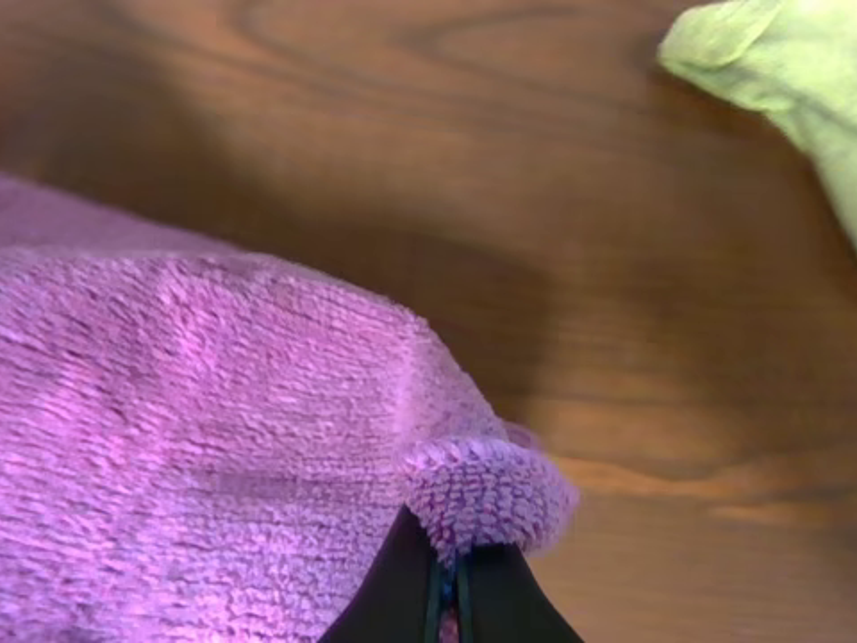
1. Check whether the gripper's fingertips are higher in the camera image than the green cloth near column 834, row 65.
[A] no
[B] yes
[A] no
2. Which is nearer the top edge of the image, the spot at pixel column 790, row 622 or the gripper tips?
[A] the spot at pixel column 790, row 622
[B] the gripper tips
[B] the gripper tips
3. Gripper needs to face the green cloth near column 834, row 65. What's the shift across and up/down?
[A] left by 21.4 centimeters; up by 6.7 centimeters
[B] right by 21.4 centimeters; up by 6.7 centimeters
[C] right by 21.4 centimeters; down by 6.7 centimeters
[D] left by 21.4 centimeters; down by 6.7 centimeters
[B] right by 21.4 centimeters; up by 6.7 centimeters
